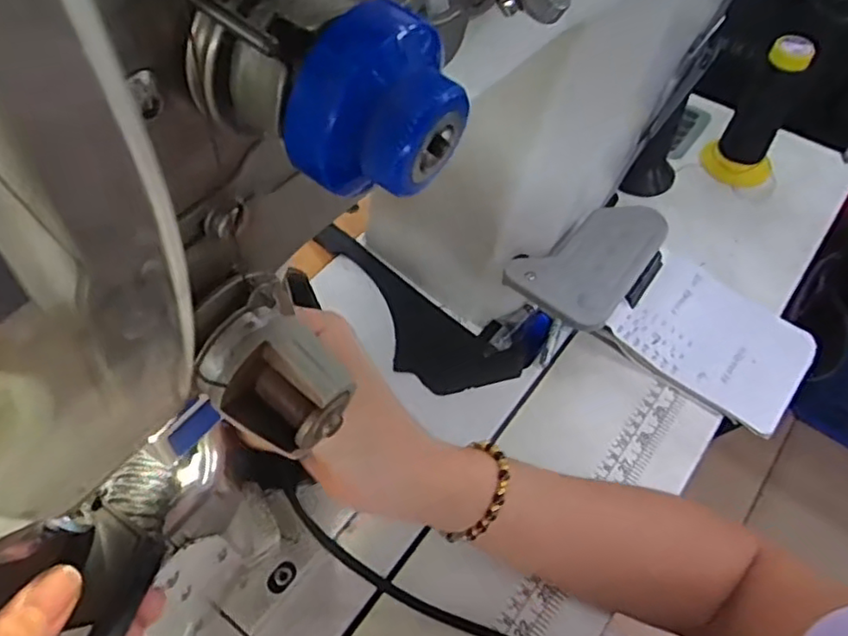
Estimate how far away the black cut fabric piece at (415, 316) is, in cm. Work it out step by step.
Opposite edges: (314, 239), (521, 373)
Physical size ≈ 18.5 cm
Apparent size = √((521 - 314)² + (373 - 239)²) = 247 px
Focal length ≈ 650 px
Depth = focal length · physical size / apparent size = 650 · 18.5 / 247 = 48.7 cm
